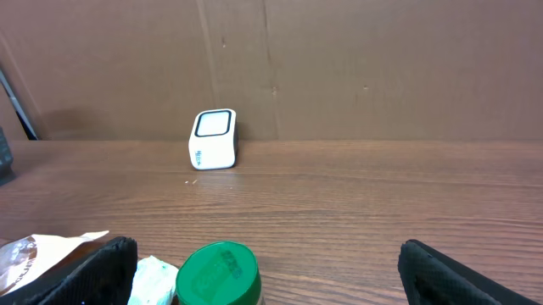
need to line up on the jar at (217, 280), how much each way
=> 1.6 in left, 4.2 in down
what correction lines the end effector up with the packet at (30, 254)? horizontal and vertical
=> 11.1 in left, 6.8 in down
How far forward must the end effector still travel before its fingertips draw even with the packet at (30, 254)?
=> about 6.6 in
How far should the end effector advance along its axis to be level with the jar at (217, 280)?
=> about 3.1 in
